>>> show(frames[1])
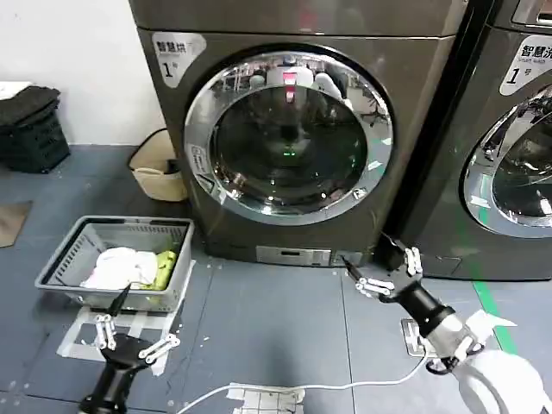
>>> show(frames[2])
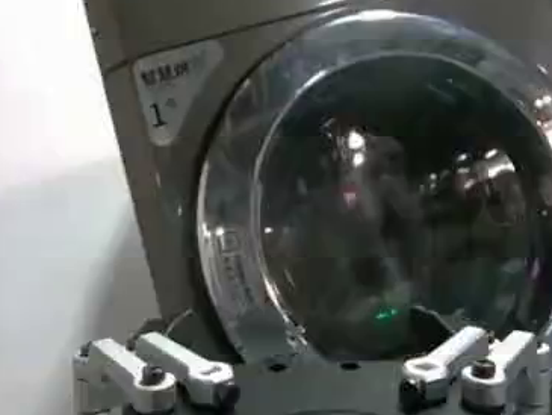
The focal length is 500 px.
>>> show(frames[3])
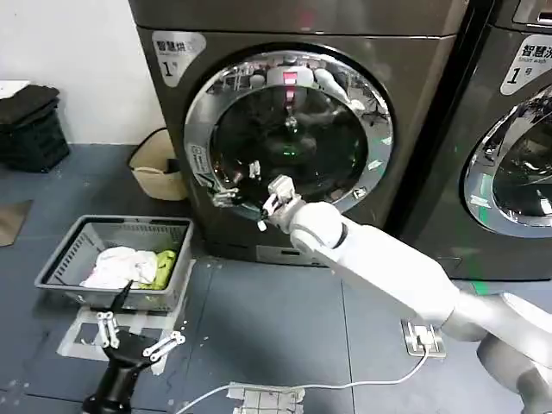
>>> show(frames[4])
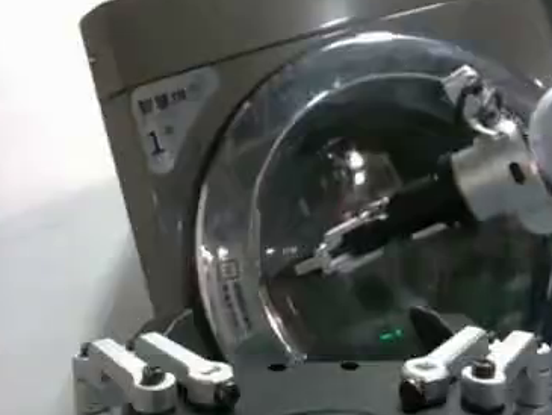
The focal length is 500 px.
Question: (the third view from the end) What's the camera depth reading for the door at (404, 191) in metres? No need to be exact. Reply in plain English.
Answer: The door at (404, 191) lies at roughly 0.71 m from the camera.

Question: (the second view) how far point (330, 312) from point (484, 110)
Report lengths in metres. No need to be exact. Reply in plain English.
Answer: The Euclidean distance from point (330, 312) to point (484, 110) measures 0.35 m.

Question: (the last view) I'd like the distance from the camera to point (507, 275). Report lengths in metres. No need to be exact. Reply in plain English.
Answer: From where the picture was taken, point (507, 275) is about 0.70 m away.

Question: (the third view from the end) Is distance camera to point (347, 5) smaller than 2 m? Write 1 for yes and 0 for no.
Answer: 1

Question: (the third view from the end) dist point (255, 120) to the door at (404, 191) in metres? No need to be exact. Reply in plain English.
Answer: A straight line from point (255, 120) to the door at (404, 191) would be 0.24 m long.

